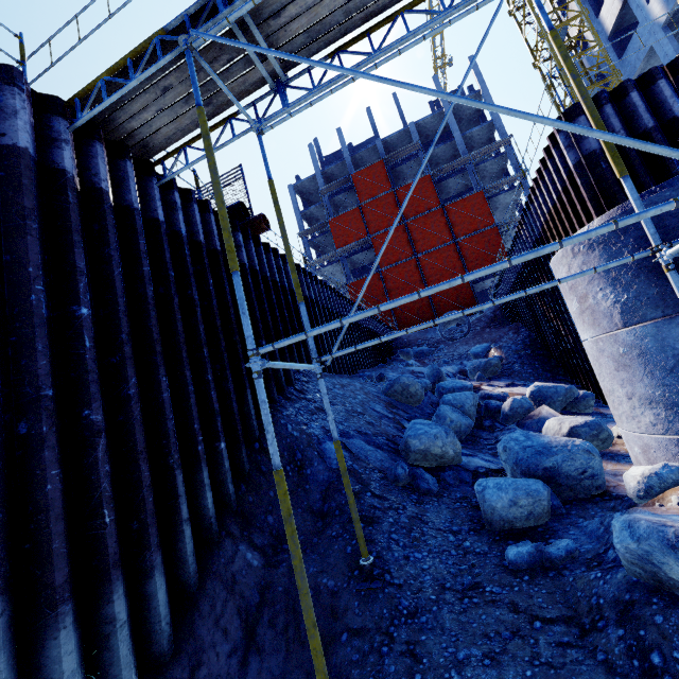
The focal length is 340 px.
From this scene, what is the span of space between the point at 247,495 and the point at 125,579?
6.81ft

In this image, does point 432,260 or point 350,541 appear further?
point 432,260

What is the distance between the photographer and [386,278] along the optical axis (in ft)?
117

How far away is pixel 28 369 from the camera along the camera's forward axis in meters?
3.48

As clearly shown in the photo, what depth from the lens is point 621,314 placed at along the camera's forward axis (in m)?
4.75

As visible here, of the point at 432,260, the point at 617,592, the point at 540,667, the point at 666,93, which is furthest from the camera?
the point at 432,260

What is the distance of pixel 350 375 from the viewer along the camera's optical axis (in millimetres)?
13297

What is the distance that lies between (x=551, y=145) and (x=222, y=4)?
8182mm

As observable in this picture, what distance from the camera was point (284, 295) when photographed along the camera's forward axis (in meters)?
10.0

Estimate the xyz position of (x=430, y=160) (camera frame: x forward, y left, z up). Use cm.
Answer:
(3931, -1050, 2070)

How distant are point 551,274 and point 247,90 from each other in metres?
10.9

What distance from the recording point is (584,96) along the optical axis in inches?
152

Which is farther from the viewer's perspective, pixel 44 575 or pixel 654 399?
pixel 654 399

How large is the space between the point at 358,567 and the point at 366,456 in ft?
7.81

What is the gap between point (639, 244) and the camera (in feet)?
14.5

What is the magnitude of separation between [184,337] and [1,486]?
2.91 meters

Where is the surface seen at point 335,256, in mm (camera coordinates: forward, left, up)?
(39219, 429, 9621)

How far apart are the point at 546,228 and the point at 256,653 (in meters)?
12.2

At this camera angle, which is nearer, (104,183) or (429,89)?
(429,89)

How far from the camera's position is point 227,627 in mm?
4078

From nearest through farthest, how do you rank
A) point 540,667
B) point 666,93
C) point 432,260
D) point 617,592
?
point 540,667 → point 617,592 → point 666,93 → point 432,260

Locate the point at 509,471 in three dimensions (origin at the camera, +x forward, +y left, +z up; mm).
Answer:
(5426, -2721, -2111)

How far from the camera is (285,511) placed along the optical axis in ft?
9.68
